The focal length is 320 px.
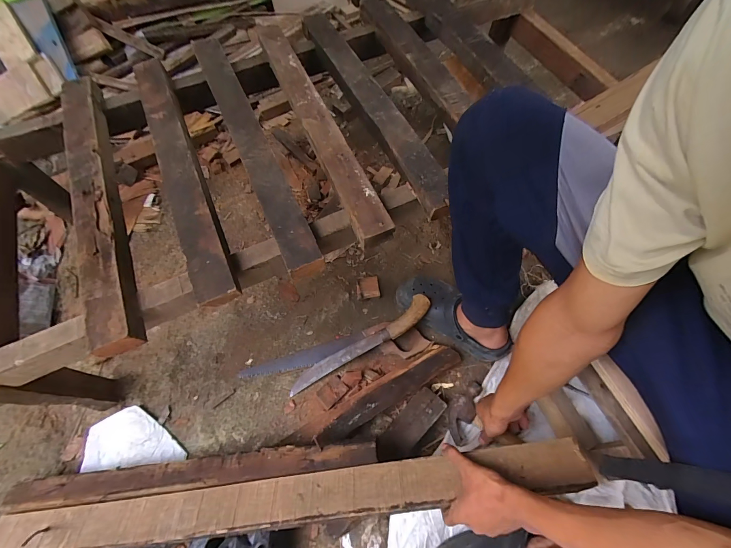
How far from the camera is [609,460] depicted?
0.376 metres

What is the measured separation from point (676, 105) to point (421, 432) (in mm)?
602

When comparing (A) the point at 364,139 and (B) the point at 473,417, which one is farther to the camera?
(A) the point at 364,139

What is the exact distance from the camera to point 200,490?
1.771 ft

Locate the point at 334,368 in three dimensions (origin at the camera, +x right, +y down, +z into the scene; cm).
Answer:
(-6.8, 20.4, 69.8)

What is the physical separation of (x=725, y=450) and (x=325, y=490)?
483 millimetres

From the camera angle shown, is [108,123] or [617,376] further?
[108,123]

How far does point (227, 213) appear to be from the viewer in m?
0.897

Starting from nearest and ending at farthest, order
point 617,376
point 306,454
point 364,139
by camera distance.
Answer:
point 617,376
point 306,454
point 364,139

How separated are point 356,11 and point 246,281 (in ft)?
4.221

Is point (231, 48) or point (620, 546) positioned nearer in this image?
point (620, 546)

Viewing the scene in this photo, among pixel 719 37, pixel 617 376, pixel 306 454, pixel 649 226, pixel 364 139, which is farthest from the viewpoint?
pixel 364 139

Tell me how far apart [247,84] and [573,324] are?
807mm

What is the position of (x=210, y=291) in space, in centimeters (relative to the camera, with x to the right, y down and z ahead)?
(-22.4, 2.5, 46.5)

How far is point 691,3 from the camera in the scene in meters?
1.614

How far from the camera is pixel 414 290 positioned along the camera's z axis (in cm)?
74.8

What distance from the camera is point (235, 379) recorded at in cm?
71.4

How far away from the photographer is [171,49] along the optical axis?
41.24 inches

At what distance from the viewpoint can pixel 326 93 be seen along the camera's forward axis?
110.8 centimetres

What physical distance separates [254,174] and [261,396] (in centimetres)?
46.1

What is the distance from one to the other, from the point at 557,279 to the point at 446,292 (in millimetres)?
361

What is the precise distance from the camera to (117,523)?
526 millimetres

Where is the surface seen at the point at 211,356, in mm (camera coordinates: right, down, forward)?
(-352, 189, 734)
